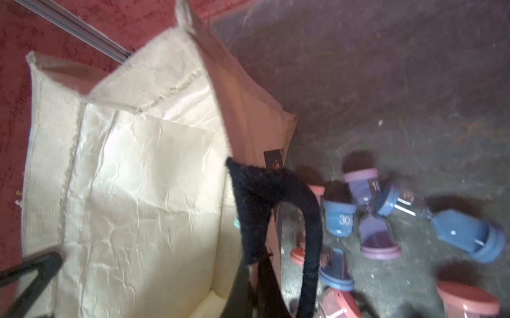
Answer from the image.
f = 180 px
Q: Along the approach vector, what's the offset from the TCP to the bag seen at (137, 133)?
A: 12.5 centimeters
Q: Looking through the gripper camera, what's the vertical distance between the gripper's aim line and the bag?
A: up by 2.1 centimeters
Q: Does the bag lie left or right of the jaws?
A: left
